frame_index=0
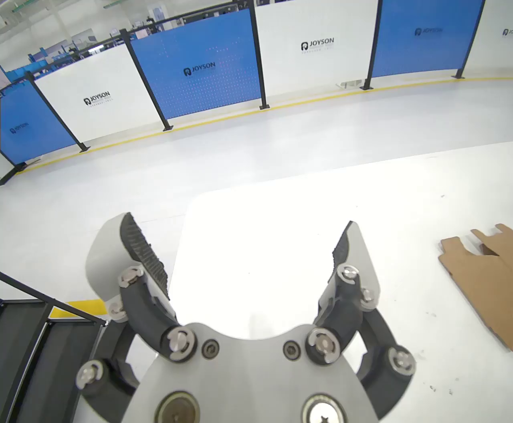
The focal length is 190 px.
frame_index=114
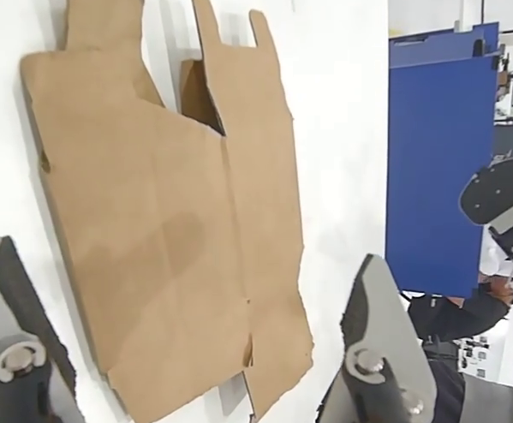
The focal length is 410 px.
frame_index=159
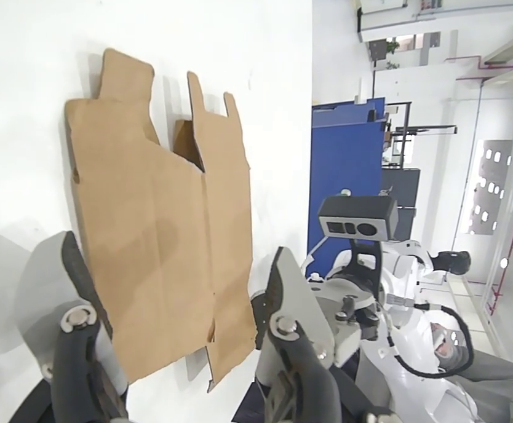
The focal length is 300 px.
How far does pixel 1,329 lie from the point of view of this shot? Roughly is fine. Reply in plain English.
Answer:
About 0.1 m from the camera.
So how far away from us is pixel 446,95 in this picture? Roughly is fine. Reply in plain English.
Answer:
About 6.8 m.
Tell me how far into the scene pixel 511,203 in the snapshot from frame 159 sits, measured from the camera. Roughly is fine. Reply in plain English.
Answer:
Looks like 6.5 m.
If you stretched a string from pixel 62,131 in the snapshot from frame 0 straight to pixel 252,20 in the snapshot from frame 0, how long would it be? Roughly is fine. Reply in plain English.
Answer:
Roughly 2.9 m.
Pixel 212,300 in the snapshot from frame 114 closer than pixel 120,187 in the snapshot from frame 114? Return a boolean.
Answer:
False
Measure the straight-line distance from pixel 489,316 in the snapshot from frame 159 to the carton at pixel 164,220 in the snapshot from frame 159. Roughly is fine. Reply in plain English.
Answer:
It's about 8.7 m.
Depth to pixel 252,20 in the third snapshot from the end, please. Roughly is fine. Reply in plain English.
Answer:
About 1.9 m.
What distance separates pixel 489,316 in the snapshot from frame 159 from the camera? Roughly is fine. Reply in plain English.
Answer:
6.8 m.
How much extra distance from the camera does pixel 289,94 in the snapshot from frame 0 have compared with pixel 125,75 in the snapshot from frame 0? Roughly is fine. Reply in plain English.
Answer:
About 0.4 m further away.
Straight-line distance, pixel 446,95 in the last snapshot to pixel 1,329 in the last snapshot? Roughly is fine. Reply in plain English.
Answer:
Around 8.1 m.
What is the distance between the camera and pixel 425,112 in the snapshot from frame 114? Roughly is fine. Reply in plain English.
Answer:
Maybe 1.1 m.
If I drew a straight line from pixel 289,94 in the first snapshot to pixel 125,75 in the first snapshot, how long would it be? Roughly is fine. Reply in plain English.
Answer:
approx 2.0 m
